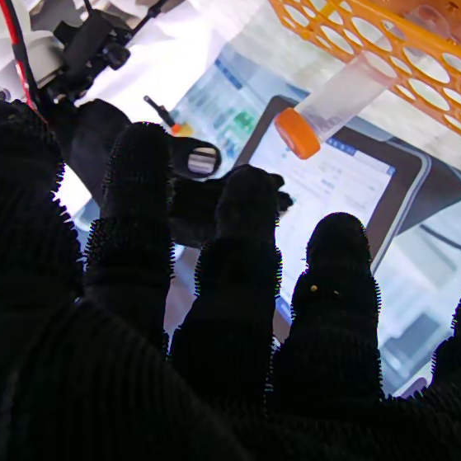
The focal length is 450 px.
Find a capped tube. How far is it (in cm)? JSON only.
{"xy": [325, 111], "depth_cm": 29.3}
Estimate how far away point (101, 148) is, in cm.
31.0
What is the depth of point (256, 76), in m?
1.12
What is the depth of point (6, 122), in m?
0.09
